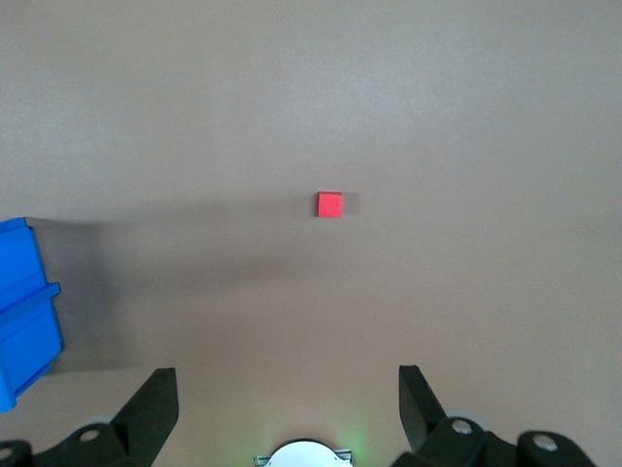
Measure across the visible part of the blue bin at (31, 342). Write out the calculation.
Real size ≈ 24.0 cm
Edges: (31, 230), (31, 384)
Size in the image = 384 − 230 = 154 px
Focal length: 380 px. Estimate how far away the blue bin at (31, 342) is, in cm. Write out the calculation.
Distance = focal length × real size ÷ size in the image = 380 × 24.0 ÷ 154 = 59.2 cm
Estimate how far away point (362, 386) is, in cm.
69.0
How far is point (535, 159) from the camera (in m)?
0.595
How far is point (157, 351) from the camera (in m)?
0.665
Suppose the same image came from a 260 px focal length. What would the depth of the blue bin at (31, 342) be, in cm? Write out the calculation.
Distance = focal length × real size ÷ size in the image = 260 × 24.0 ÷ 154 = 40.5 cm
